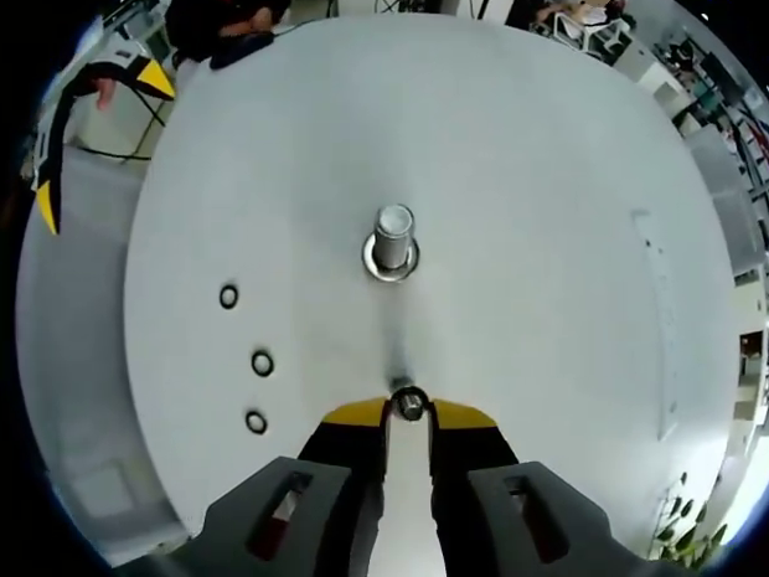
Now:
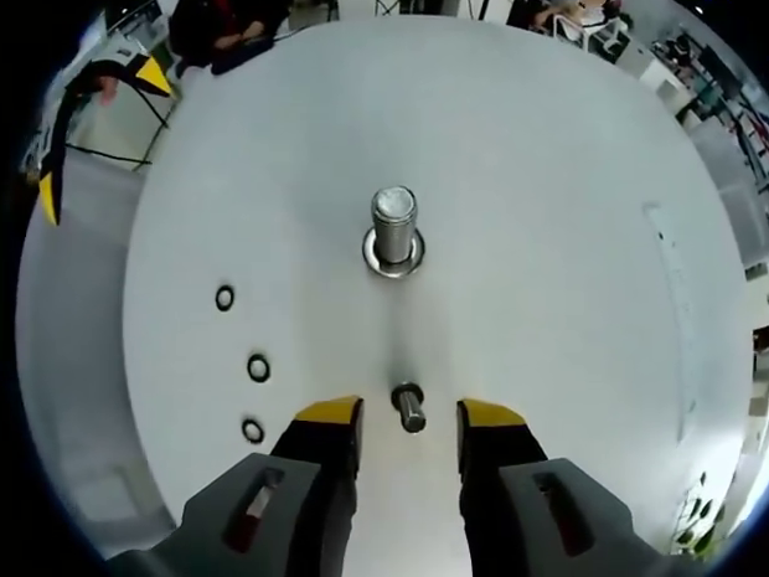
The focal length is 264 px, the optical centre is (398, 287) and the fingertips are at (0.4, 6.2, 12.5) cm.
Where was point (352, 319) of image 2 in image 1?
[351, 320]
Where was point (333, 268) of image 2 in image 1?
[333, 271]
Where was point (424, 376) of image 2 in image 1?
[418, 377]
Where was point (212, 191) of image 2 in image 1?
[215, 191]
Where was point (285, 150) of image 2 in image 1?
[286, 153]
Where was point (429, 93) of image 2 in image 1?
[430, 96]
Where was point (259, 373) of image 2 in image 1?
[263, 368]
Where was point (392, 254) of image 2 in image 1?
[390, 261]
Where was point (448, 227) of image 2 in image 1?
[441, 230]
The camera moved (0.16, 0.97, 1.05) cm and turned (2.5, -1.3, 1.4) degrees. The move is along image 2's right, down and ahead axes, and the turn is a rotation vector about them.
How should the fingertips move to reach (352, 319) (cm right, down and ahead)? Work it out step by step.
In image 1: (351, 320)
Lens distortion: small
With the camera's turn undone = (351, 320) rotated by (-2.5, 1.3, -1.4) degrees = (358, 333)
Parallax in y = 333 - 319 = 14 px
Pixels from centre = 333 - 287 = 46 px
Depth = (focal length * move down - pixels from centre * move ahead) / parallax = (264 * 0.97 - 46 * 1.05) / 14 = (256.08 - 48.3) / 14 = 207.78 / 14 = 14.8 cm
Right of the camera = (x - centre x) * depth / focal length = (352 - 398) * 14.8 / 264 = -2.6 cm
Down from the camera = (y - centre y) * depth / focal length = (319 - 287) * 14.8 / 264 = 1.8 cm
From the fingertips = (right, down, depth) - fingertips = (-2.6, 1.8, 14.8) - (0.4, 6.2, 12.5) = (-3.0, -4.4, 2.3) cm
Between the fingers? no
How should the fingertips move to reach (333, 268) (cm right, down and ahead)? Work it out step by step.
In image 1: (333, 271)
Lens distortion: small
With the camera's turn undone = (333, 271) rotated by (-2.5, 1.3, -1.4) degrees = (339, 284)
Parallax in y = 284 - 268 = 16 px
Pixels from centre = 284 - 287 = -3 px
Depth = (focal length * move down - pixels from centre * move ahead) / parallax = (264 * 0.97 - (-3) * 1.05) / 16 = (256.08 - (-3.15)) / 16 = 259.23 / 16 = 16.2 cm
Right of the camera = (x - centre x) * depth / focal length = (333 - 398) * 16.2 / 264 = -4.0 cm
Down from the camera = (y - centre y) * depth / focal length = (268 - 287) * 16.2 / 264 = -1.2 cm
From the fingertips = (right, down, depth) - fingertips = (-4.0, -1.2, 16.2) - (0.4, 6.2, 12.5) = (-4.4, -7.4, 3.7) cm
Between the fingers? no
